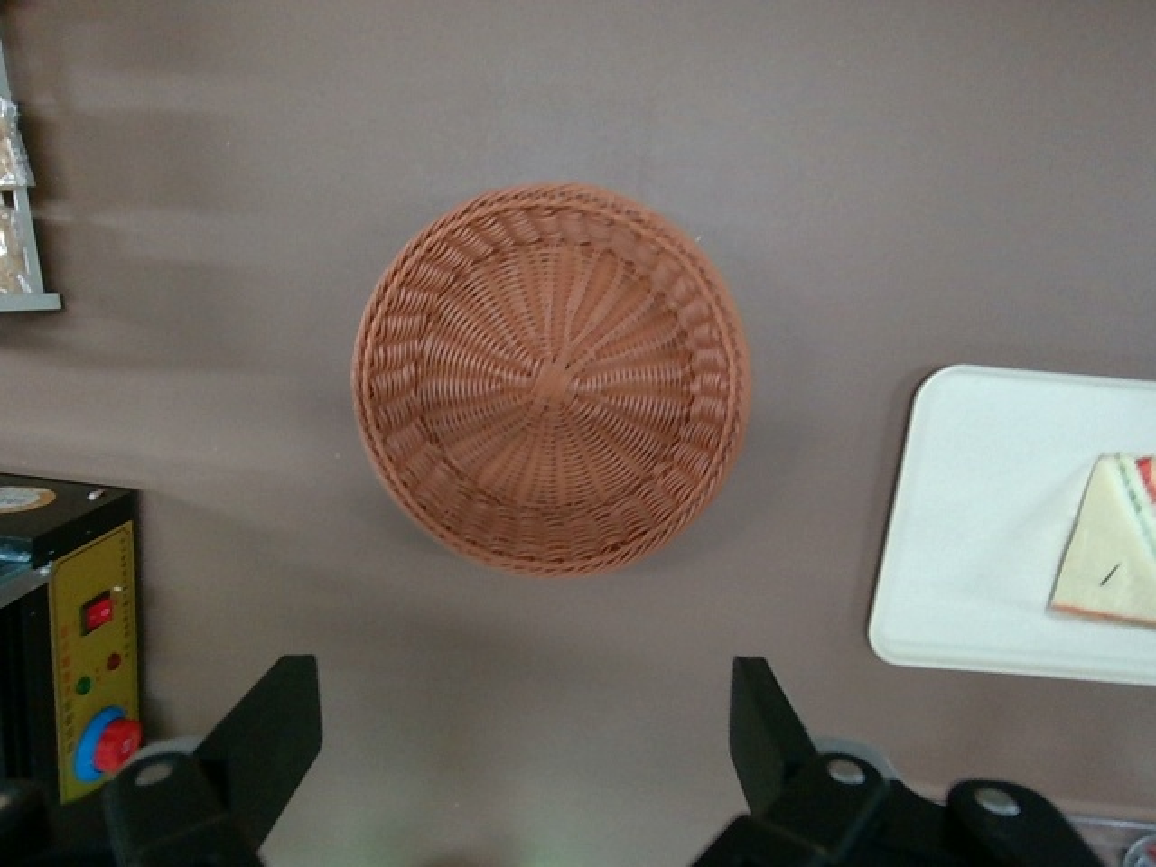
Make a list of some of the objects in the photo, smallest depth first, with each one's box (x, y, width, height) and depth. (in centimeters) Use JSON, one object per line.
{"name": "gray rack", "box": [0, 40, 61, 272], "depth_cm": 53.2}
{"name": "black and yellow machine", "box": [0, 473, 141, 331], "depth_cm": 53.9}
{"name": "brown wicker basket", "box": [352, 184, 398, 392], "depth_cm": 55.6}
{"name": "white rectangular tray", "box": [869, 365, 287, 320], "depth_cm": 57.8}

